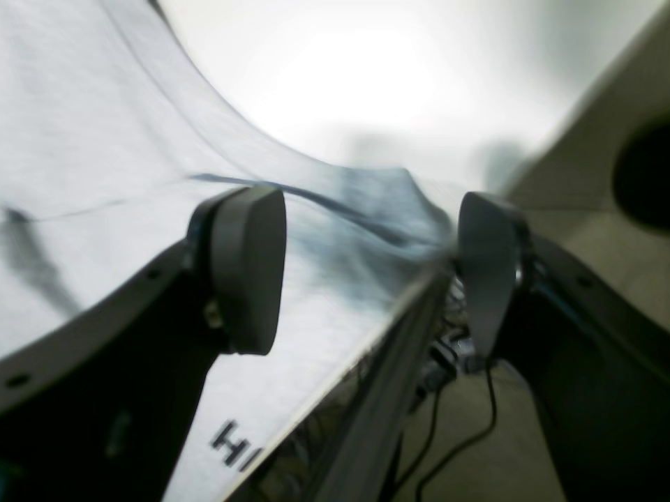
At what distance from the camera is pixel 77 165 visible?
0.236 m

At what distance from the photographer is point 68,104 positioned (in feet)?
0.738

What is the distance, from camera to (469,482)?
43.26 inches

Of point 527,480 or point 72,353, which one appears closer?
point 72,353

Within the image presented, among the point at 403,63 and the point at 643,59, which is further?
the point at 643,59

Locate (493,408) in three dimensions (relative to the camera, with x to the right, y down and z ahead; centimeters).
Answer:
(42.4, 42.1, 98.8)

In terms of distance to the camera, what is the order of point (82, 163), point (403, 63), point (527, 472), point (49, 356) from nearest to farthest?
point (49, 356) < point (403, 63) < point (82, 163) < point (527, 472)

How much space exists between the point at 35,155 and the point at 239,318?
0.236 m

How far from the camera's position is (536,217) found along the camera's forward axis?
79.0 centimetres

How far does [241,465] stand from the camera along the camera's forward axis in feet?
0.813

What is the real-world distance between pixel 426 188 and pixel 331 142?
4.6 centimetres

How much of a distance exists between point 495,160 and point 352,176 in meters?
0.059

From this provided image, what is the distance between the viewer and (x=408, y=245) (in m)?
0.165

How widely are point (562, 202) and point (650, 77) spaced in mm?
263

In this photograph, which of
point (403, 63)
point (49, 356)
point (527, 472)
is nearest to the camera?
point (49, 356)

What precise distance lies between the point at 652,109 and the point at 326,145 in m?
0.789

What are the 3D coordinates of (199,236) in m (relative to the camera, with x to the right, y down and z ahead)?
(-0.027, -0.003, 0.081)

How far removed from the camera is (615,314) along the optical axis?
0.061 m

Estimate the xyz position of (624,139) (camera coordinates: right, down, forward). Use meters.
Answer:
(0.554, -0.213, 0.681)

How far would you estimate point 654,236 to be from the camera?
0.714m

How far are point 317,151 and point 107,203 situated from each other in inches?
5.66

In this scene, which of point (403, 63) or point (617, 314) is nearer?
point (617, 314)

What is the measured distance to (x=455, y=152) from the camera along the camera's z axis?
0.145 m
